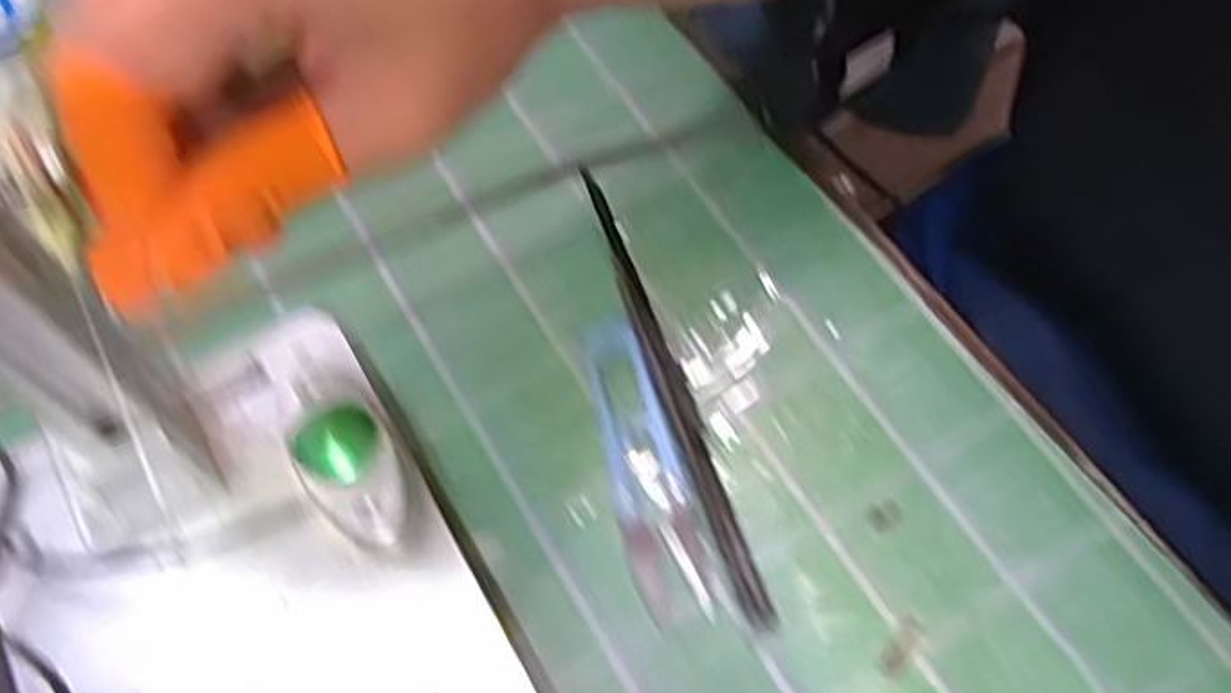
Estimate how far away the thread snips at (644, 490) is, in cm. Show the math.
Edges: (588, 327), (689, 617)
True size across the line of sight ≈ 10.0 cm
Apparent size = √((689 − 588)² + (617 − 327)²) = 307 px
Focal length ≈ 1020 px
Distance = focal length × true size / apparent size = 1020 × 10.0 / 307 = 33.2 cm
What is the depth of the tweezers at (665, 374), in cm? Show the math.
Edges: (580, 168), (756, 632)
True size across the line of sight ≈ 16.5 cm
Apparent size = √((756 − 580)² + (632 − 168)²) = 496 px
Distance = focal length × true size / apparent size = 1020 × 16.5 / 496 = 33.9 cm
